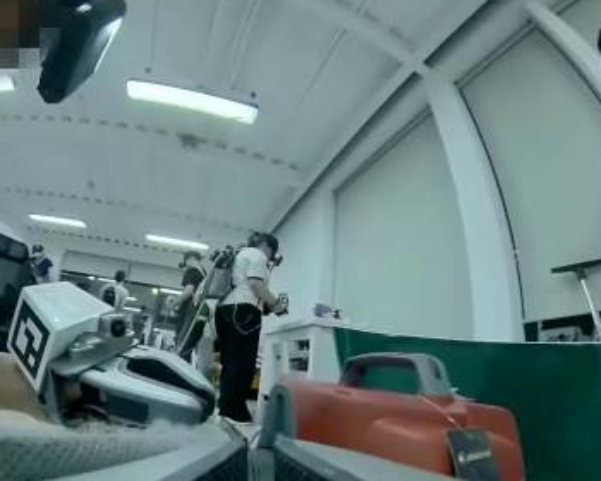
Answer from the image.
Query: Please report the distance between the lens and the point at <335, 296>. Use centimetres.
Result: 270.5 cm from the camera.
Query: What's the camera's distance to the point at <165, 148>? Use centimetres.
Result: Around 284.0 cm.
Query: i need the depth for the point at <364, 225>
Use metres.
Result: Its depth is about 2.658 m.
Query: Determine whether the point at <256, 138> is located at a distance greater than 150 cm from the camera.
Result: Yes.
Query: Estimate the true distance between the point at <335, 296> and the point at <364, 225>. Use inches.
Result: Roughly 30.6 in.
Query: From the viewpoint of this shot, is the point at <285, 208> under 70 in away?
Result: No.
